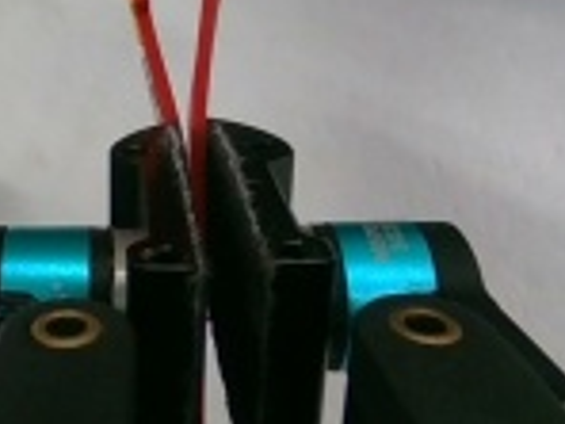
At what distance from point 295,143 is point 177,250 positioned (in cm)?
8.8

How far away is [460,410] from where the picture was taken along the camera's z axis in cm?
6.5

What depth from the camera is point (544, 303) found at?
0.518 ft

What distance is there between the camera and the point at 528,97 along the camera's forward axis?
0.543 feet

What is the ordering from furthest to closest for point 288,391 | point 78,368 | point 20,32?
point 20,32
point 288,391
point 78,368

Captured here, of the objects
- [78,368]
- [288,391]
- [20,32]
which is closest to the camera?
[78,368]

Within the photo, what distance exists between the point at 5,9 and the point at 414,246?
0.136m

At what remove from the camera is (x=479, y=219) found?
0.532 ft

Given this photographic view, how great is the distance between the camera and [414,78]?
16.9cm

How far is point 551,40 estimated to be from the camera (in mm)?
167

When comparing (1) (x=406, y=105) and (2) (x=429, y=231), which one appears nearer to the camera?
(2) (x=429, y=231)

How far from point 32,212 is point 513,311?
0.316 feet

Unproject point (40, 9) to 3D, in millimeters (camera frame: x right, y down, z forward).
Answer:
(-56, -47, 185)

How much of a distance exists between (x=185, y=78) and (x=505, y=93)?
6.3cm

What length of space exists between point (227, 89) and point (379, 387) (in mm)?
114

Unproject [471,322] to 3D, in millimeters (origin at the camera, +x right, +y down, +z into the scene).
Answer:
(15, 9, 75)

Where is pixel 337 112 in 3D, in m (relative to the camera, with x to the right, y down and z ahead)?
(0.010, -0.020, 0.170)

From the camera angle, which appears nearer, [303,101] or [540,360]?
[540,360]

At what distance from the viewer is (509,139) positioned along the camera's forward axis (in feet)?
0.539

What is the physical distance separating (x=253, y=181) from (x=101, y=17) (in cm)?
10.4

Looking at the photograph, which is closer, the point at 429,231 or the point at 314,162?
the point at 429,231

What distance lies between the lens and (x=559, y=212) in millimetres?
161

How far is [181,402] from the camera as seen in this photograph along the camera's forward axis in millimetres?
82
